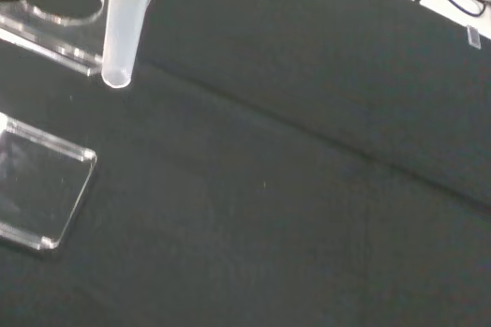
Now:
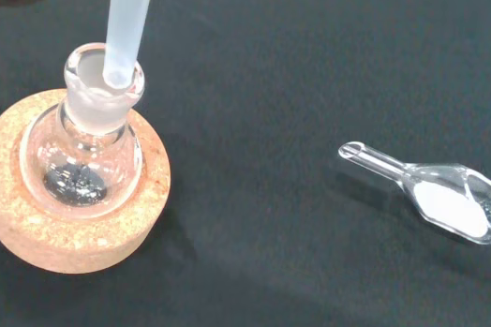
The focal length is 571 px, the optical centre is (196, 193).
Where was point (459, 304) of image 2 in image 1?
out of view
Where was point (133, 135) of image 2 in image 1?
out of view
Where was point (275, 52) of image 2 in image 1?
[159, 323]
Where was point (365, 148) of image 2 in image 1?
out of view
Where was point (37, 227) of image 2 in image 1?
out of view
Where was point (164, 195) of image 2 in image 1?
out of view
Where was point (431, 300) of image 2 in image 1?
out of view
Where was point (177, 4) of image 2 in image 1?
[77, 285]
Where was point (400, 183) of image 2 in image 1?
out of view
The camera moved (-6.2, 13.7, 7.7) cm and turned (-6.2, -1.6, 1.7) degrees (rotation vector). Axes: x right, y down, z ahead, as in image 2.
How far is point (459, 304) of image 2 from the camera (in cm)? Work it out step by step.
Same point in image 1: out of view, so can't triangulate
Depth ~ 30.9 cm
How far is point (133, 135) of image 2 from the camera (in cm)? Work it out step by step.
Same point in image 1: out of view, so can't triangulate
Depth ~ 23.6 cm
